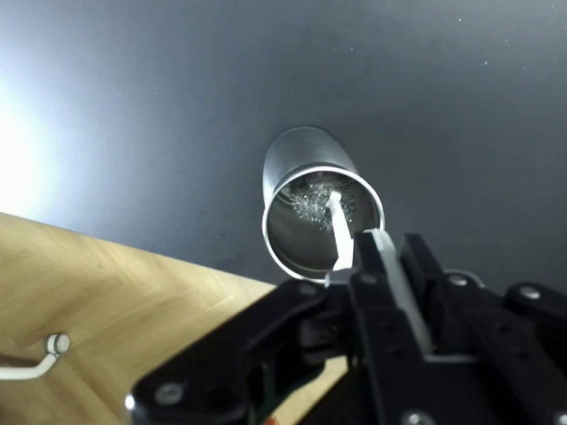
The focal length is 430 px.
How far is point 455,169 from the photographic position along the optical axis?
517 mm

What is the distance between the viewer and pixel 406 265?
157 millimetres

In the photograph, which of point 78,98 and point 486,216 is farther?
point 486,216

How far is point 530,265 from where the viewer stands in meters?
0.559

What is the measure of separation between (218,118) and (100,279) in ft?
3.600

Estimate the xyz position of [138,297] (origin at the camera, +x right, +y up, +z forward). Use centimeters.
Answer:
(-47.0, -27.6, 144.5)

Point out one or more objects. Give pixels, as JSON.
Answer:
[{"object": "brush", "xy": [341, 225]}]

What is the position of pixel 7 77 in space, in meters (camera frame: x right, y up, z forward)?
(-0.302, 0.149, 0.498)

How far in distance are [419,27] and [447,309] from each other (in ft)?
1.415

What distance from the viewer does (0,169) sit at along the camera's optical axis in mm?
534

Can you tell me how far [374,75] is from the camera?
1.587 feet

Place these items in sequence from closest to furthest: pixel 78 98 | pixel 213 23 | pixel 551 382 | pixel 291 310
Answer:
pixel 551 382
pixel 291 310
pixel 213 23
pixel 78 98

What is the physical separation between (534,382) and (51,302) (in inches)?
63.46

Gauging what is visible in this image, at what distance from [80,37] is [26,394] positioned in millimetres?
1537

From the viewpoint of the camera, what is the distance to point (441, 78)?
0.482 meters

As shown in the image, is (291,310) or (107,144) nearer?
(291,310)

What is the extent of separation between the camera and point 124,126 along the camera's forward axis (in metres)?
0.513

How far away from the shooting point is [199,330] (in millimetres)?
1488
